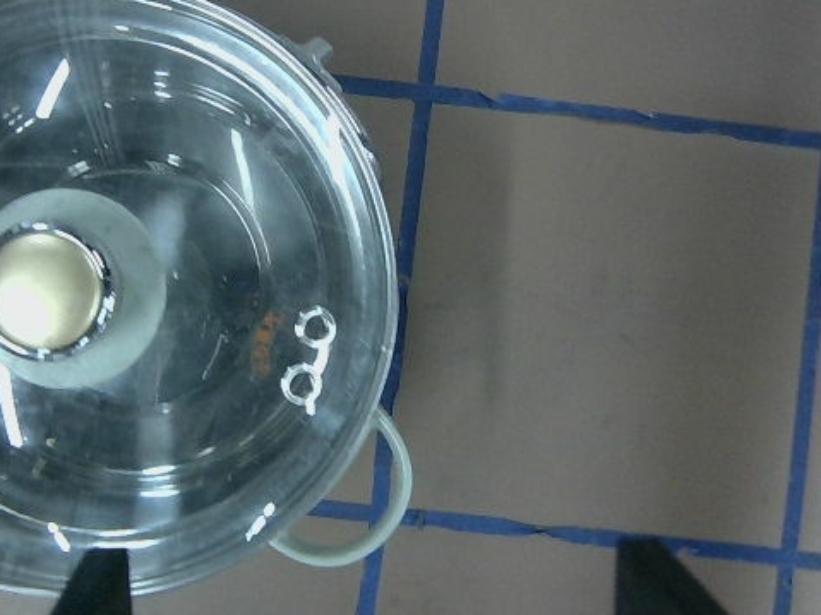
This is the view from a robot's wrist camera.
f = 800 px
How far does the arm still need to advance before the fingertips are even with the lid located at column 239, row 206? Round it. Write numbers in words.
twenty-two centimetres
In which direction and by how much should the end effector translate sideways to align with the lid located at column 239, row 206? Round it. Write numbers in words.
left: five centimetres
